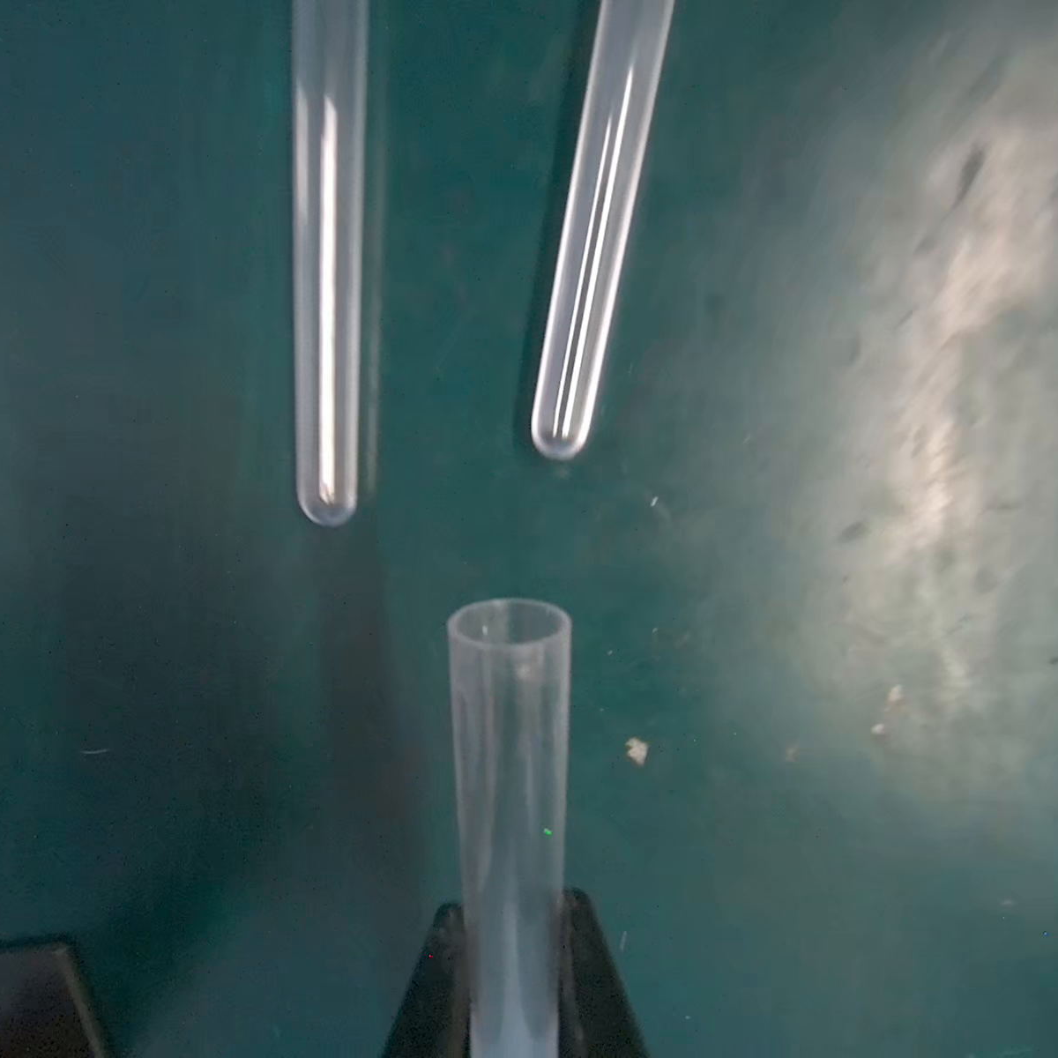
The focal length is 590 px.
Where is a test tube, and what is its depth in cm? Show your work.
Pixel: (326, 479)
Edges: (293, 262), (360, 263)
Span in pixels = √((360 − 293)² + (263 − 262)²) = 67 px
Real span ≈ 1.7 cm
Distance from the camera = focal length × real span / span in pixels = 590 × 1.7 / 67 = 15.0 cm
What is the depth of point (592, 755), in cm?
16.2
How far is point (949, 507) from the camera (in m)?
0.14
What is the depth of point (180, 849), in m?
0.19
